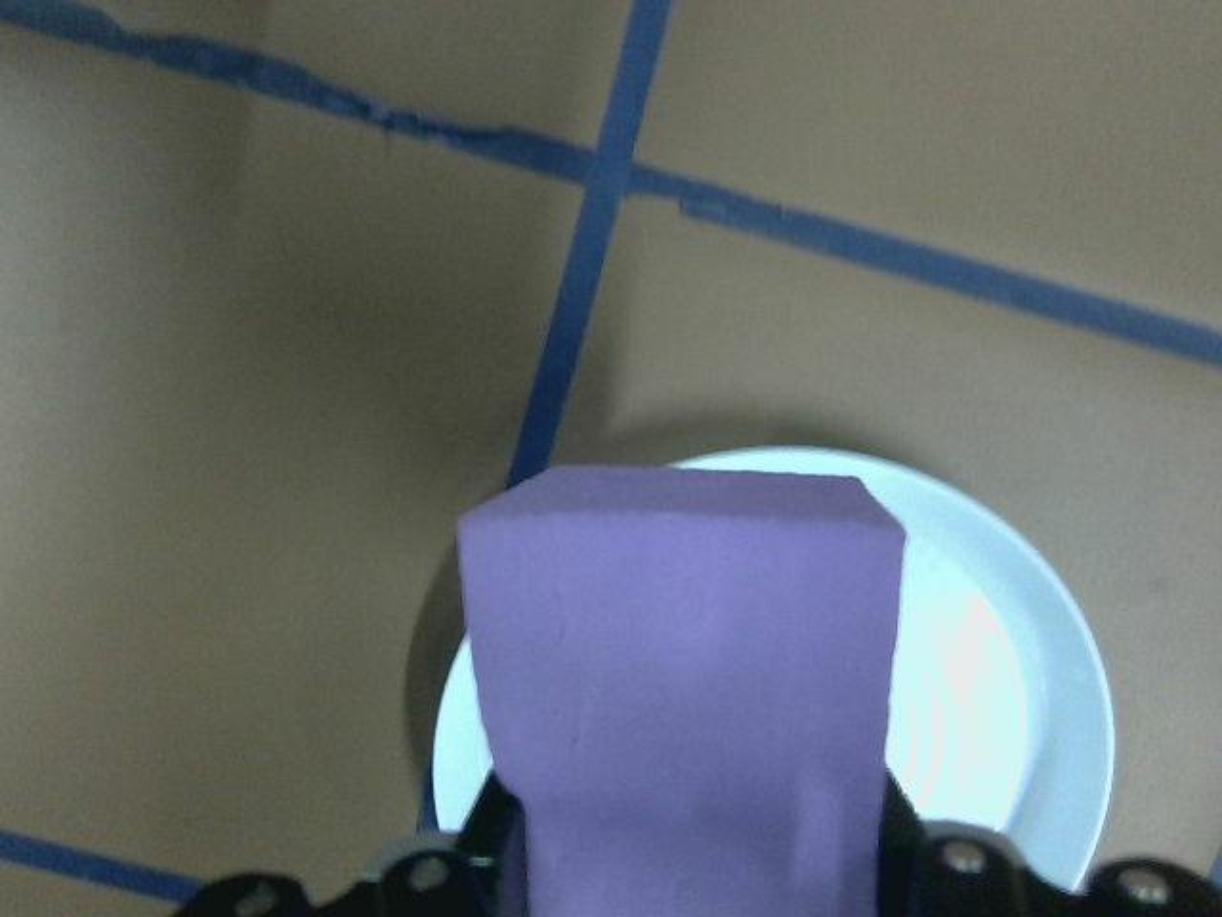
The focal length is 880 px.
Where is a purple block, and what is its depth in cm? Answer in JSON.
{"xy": [680, 629], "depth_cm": 11.5}
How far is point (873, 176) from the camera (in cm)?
23.7
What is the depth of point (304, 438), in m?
0.25
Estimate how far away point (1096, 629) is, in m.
0.26
